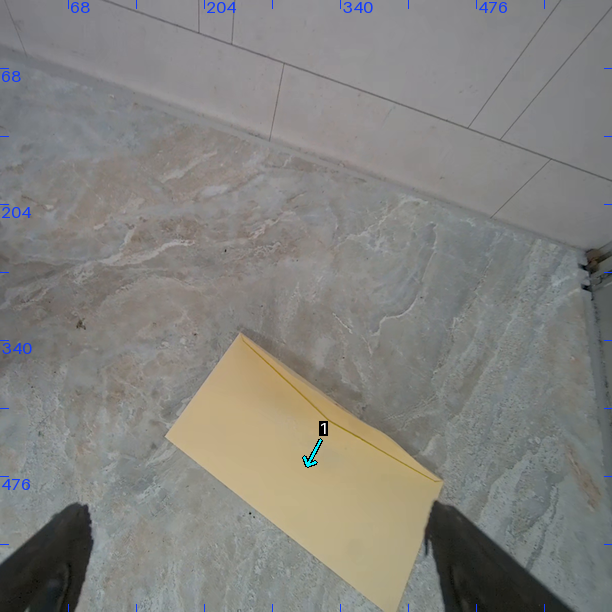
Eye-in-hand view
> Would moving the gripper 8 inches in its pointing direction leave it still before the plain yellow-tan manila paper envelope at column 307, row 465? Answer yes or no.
No
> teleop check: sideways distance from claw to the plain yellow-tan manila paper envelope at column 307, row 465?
Right by 1.8 inches
